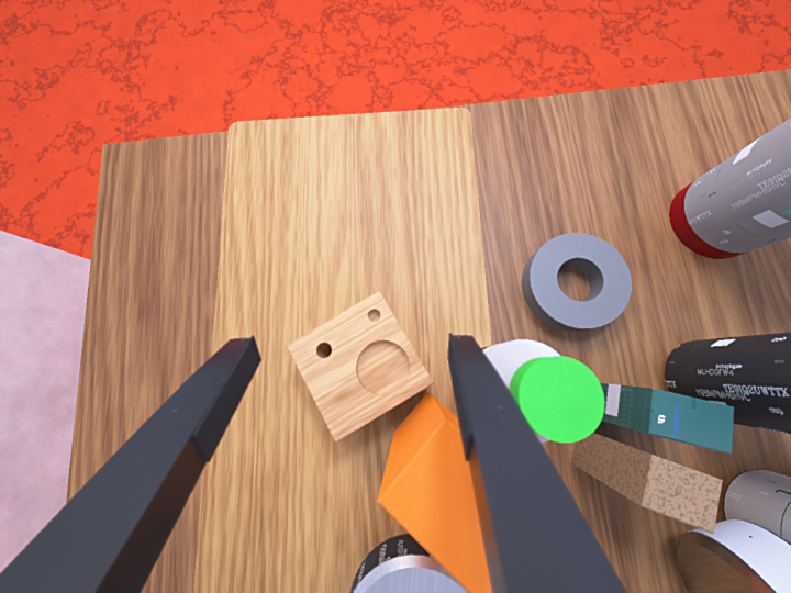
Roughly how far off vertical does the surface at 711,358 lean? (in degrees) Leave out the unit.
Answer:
0
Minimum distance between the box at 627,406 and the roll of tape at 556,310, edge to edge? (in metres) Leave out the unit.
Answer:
0.036
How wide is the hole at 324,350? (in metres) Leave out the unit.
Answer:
0.010
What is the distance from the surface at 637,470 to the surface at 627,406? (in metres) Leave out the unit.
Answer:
0.035
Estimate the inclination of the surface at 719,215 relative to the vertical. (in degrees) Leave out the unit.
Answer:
0
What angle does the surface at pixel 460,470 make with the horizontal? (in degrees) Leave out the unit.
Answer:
0
